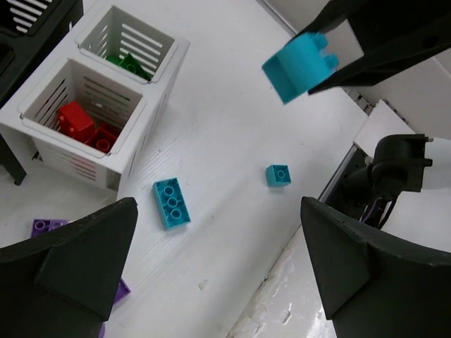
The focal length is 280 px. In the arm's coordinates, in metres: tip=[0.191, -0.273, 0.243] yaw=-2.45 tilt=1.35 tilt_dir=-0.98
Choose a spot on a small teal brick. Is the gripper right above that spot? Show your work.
Small teal brick: at (174, 214)
Spot straight below the gripper: (153, 260)
Gap right in the picture ~ 0.020 m
Gap up in the picture ~ 0.059 m
Picture right, in the arm's axes = (cos(yaw), sin(yaw)) = (cos(-2.45), sin(-2.45)) = (-0.770, -0.638)
Picture up, in the arm's axes = (-sin(yaw), cos(yaw)) = (0.638, -0.770)
Move = gap right * picture right + gap up * picture up = 0.020 * (-0.770, -0.638) + 0.059 * (0.638, -0.770) = (0.022, -0.058) m
Target = tip + move = (0.191, -0.273) + (0.022, -0.058) = (0.213, -0.331) m
Length of the move = sqrt(0.022**2 + (-0.058)**2) = 0.062 m
Lined up (within 0.02 m)? 0.062 >= 0.02, so no
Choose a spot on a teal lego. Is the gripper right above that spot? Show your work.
Teal lego: at (301, 65)
Spot straight below the gripper: (153, 260)
Gap right in the picture ~ 0.044 m
Gap up in the picture ~ 0.087 m
Picture right, in the arm's axes = (cos(yaw), sin(yaw)) = (cos(-2.45), sin(-2.45)) = (-0.770, -0.638)
Picture up, in the arm's axes = (-sin(yaw), cos(yaw)) = (0.638, -0.770)
Move = gap right * picture right + gap up * picture up = 0.044 * (-0.770, -0.638) + 0.087 * (0.638, -0.770) = (0.022, -0.095) m
Target = tip + move = (0.191, -0.273) + (0.022, -0.095) = (0.213, -0.368) m
Length of the move = sqrt(0.022**2 + (-0.095)**2) = 0.098 m
Lined up (within 0.02 m)? 0.098 >= 0.02, so no
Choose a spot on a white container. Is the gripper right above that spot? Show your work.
White container: at (116, 98)
Spot straight below the gripper: (153, 260)
Gap right in the picture ~ -0.070 m
Gap up in the picture ~ 0.149 m
Picture right, in the arm's axes = (cos(yaw), sin(yaw)) = (cos(-2.45), sin(-2.45)) = (-0.770, -0.638)
Picture up, in the arm's axes = (-sin(yaw), cos(yaw)) = (0.638, -0.770)
Move = gap right * picture right + gap up * picture up = -0.070 * (-0.770, -0.638) + 0.149 * (0.638, -0.770) = (0.149, -0.070) m
Target = tip + move = (0.191, -0.273) + (0.149, -0.070) = (0.340, -0.343) m
Length of the move = sqrt(0.149**2 + (-0.070)**2) = 0.165 m
Lined up (within 0.02 m)? 0.165 >= 0.02, so no
